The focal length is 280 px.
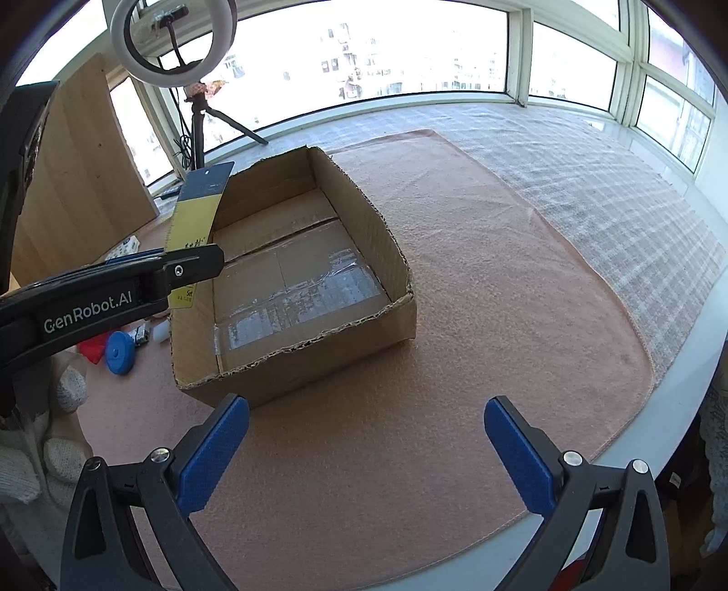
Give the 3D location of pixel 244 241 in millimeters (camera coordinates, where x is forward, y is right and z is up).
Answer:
(293, -139, 85)

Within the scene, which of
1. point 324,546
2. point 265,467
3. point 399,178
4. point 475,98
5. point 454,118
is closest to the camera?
point 324,546

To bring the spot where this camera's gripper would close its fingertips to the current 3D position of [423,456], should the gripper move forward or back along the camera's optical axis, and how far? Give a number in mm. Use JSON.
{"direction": "forward", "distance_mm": 33}

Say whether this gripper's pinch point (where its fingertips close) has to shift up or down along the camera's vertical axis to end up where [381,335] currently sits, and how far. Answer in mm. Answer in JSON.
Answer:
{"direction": "up", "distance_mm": 25}

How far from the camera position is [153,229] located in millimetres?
376

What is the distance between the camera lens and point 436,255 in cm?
25.0

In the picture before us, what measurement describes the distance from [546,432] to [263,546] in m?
0.213

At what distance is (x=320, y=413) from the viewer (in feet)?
0.612

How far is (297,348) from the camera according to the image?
0.476 ft

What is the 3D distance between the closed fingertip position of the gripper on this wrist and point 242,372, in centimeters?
7.1

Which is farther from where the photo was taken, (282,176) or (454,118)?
(454,118)

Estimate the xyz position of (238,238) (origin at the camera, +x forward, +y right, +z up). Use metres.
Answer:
(0.298, -0.150, 0.091)

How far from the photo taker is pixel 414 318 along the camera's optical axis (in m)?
0.175

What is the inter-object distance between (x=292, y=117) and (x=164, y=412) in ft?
2.004

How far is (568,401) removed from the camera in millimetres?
162

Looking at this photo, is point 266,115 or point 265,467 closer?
point 265,467

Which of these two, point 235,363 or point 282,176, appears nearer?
point 235,363

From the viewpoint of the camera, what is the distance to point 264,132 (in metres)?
0.486

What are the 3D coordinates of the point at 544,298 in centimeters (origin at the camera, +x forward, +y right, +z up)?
(21.2, 15.8, 1.5)

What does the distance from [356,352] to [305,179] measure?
0.250 m

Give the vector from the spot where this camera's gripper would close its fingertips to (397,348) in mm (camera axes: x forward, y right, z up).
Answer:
(78, 23, 12)

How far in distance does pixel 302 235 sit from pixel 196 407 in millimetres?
198

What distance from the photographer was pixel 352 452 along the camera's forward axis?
0.170m

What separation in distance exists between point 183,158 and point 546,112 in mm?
924

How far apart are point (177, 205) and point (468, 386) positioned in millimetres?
232

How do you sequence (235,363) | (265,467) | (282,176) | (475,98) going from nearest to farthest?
(265,467) < (235,363) < (282,176) < (475,98)

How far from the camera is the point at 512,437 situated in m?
0.078
